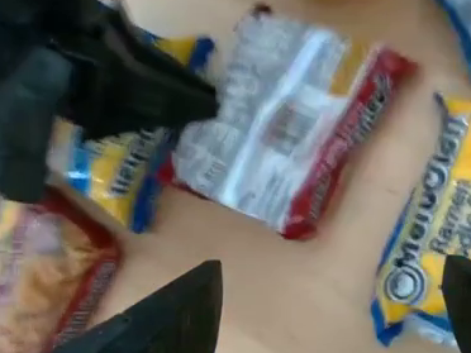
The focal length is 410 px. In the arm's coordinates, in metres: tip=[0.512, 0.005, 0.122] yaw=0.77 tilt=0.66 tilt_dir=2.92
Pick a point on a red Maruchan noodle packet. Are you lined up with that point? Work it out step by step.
Red Maruchan noodle packet: pixel (27, 284)
Where the gripper would land if lowered vertically: (395, 280)
Gap right in the image ≈ -0.253 m
Gap up in the image ≈ -0.002 m
Image right, in the arm's axes = (cos(yaw), sin(yaw)) = (cos(0.77), sin(0.77)) = (0.718, 0.696)
Image up, in the arm's axes = (-sin(yaw), cos(yaw)) = (-0.696, 0.718)
Move = gap right × image right + gap up × image up = -0.253 × (0.718, 0.696) + (-0.002) × (-0.696, 0.718) = (-0.180, -0.178) m
Target = tip + move = (0.512, 0.005) + (-0.180, -0.178) = (0.332, -0.173) m
Distance to move = √((-0.180)² + (-0.178)²) = 0.253 m
Lined up (within 0.02 m)? 0.253 ≥ 0.02, so no
